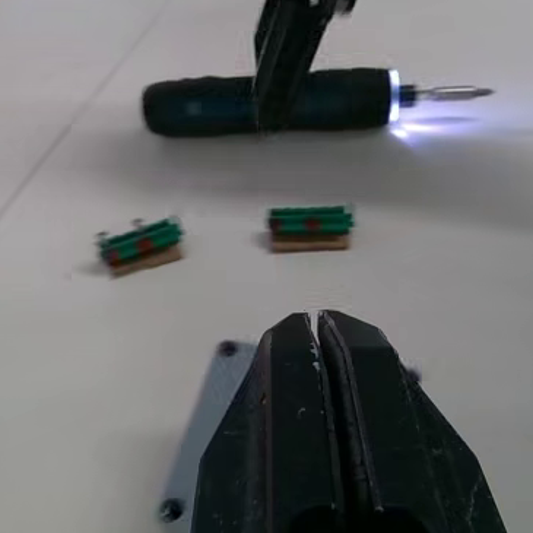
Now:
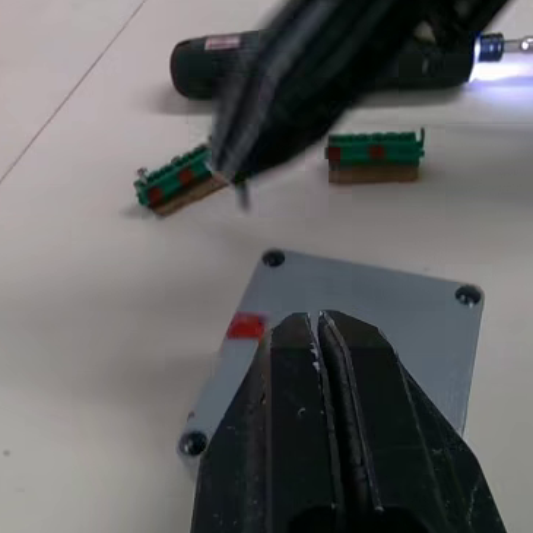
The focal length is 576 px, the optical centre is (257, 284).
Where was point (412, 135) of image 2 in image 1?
[342, 208]
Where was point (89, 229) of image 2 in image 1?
[56, 293]
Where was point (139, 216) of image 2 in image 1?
[101, 281]
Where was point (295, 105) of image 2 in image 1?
moved
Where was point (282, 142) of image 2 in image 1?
moved
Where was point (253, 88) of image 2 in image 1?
moved
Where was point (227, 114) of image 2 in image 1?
moved
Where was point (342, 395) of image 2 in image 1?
on the gripper
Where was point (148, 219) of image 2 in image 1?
[109, 283]
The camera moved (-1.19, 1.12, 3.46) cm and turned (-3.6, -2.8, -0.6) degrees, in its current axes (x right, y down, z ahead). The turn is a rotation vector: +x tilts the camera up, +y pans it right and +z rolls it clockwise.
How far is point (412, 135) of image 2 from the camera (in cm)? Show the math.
Match in image 1: (342, 208)
Lens distortion: small
With the camera's turn undone = (342, 208) rotated by (3.6, 2.8, 0.6) degrees = (373, 171)
Disparity in x = 373 - 412 = -39 px
Pixels from centre = 373 - 257 = 116 px
Depth = (focal length * move right - pixels from centre * move ahead) / disparity = (576 * (-1.19) - 116 * 3.46) / (-39) = (-685.44 - 401.36) / (-39) = -1086.8 / (-39) = 27.9 cm
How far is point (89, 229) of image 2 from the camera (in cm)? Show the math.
Match in image 1: (56, 293)
Lens distortion: small
With the camera's turn undone = (56, 293) rotated by (3.6, 2.8, 0.6) degrees = (87, 255)
Disparity in y = 255 - 229 = 26 px
Pixels from centre = 255 - 284 = -29 px
Depth = (focal length * move down - pixels from centre * move ahead) / disparity = (576 * 1.12 - (-29) * 3.46) / 26 = (645.12 - (-100.34)) / 26 = 745.46 / 26 = 28.7 cm
